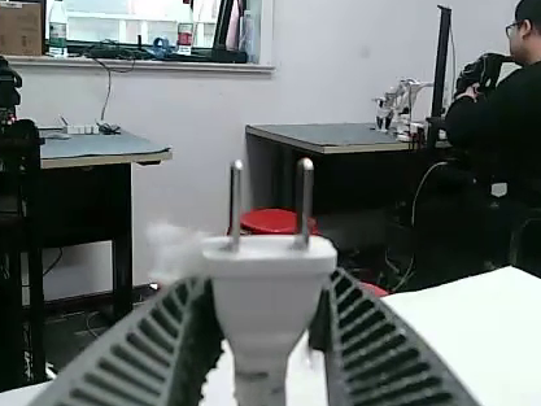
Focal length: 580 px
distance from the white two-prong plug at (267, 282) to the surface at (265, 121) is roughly 6 ft
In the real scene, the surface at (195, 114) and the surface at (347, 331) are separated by 6 ft, point to point.
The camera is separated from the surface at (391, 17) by 7 ft.
